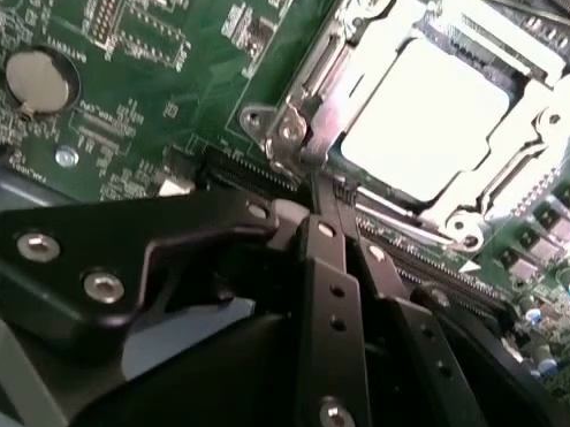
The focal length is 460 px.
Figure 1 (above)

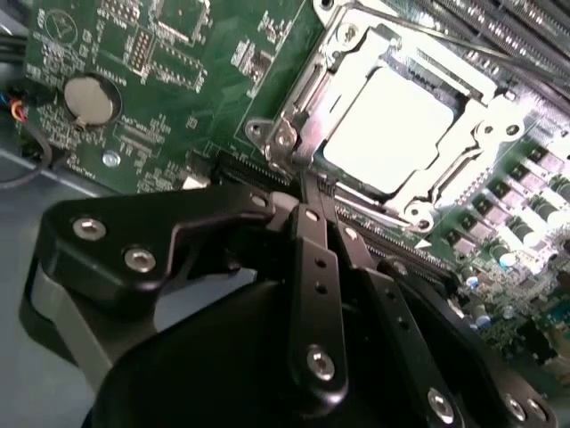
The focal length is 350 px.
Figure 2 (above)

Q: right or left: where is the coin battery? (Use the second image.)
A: left
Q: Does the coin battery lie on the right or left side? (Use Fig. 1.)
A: left
